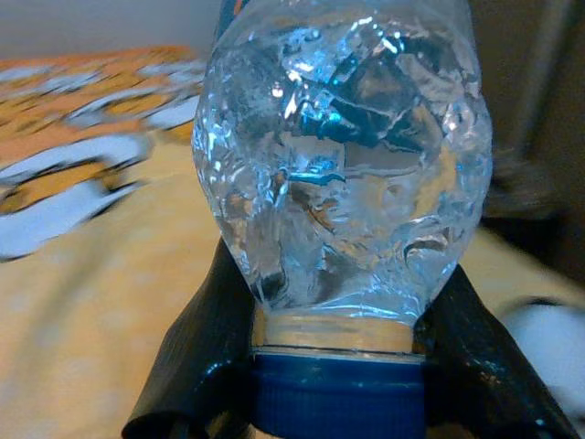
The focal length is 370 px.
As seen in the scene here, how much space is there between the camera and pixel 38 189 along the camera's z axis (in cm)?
33.3

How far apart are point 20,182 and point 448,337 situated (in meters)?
0.406

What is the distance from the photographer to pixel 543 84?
83.8cm

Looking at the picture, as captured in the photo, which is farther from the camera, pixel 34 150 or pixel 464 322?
pixel 34 150

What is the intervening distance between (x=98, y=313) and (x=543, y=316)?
0.796 feet

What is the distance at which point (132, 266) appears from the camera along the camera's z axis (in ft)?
0.772

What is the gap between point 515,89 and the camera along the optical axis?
89.4 centimetres

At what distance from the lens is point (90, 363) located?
0.180 meters

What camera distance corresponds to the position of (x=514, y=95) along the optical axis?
35.44 inches

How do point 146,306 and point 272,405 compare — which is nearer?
point 272,405

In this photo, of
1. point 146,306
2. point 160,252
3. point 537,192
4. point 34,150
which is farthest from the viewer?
point 537,192

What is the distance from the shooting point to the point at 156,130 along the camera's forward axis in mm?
458

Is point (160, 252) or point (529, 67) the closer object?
point (160, 252)

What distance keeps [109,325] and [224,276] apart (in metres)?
0.161

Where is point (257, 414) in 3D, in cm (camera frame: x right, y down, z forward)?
(-0.6, 3.2, 6.0)

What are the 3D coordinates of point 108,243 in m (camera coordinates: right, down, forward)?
(-0.126, 0.018, 0.256)

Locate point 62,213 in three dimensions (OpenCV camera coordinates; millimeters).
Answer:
(-179, -3, 291)

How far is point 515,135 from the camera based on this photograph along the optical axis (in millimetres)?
920

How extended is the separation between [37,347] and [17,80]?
861 millimetres

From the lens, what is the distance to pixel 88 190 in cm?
32.3

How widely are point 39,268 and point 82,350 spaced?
81mm

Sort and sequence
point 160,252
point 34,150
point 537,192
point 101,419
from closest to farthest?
point 101,419 < point 160,252 < point 34,150 < point 537,192

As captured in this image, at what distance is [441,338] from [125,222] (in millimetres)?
262
